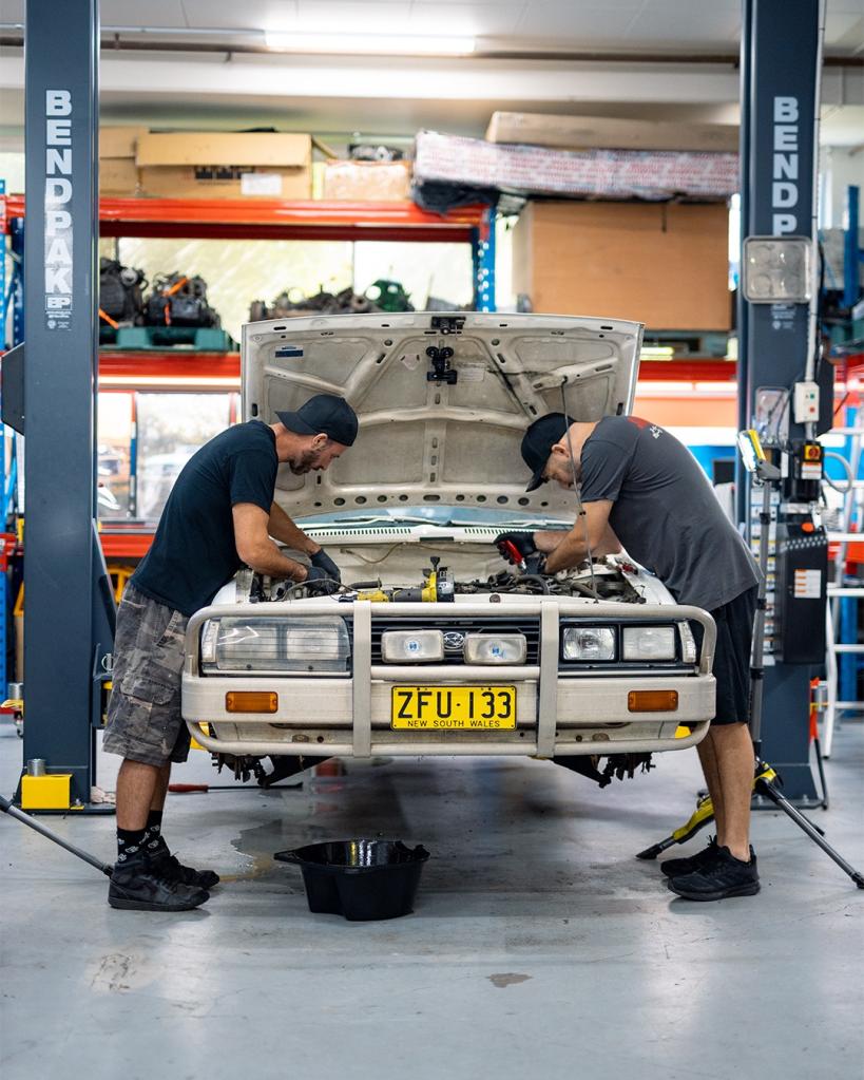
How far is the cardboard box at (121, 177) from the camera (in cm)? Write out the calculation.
Opposite edges: (98, 177), (138, 177)
Actual size ≈ 26.4 cm
Size in the image = 138 − 98 = 40 px
Focal length ≈ 1240 px
Distance = focal length × actual size ÷ size in the image = 1240 × 26.4 ÷ 40 = 818.4 cm
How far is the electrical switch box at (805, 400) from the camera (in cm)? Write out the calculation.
Opposite edges: (806, 381), (806, 424)
Actual size ≈ 17.2 cm
Size in the image = 424 − 381 = 43 px
Distance = focal length × actual size ÷ size in the image = 1240 × 17.2 ÷ 43 = 496.0 cm
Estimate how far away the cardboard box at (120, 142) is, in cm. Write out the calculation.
Opposite edges: (99, 132), (147, 132)
Actual size ≈ 31.9 cm
Size in the image = 147 − 99 = 48 px
Distance = focal length × actual size ÷ size in the image = 1240 × 31.9 ÷ 48 = 824.1 cm
